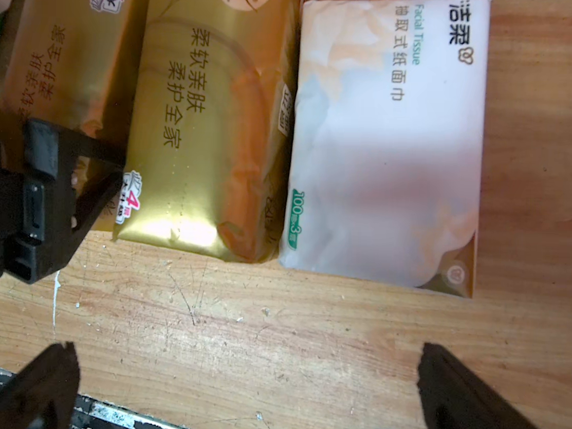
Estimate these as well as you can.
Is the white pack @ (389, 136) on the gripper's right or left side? right
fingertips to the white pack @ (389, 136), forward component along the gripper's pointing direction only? 0.090 meters
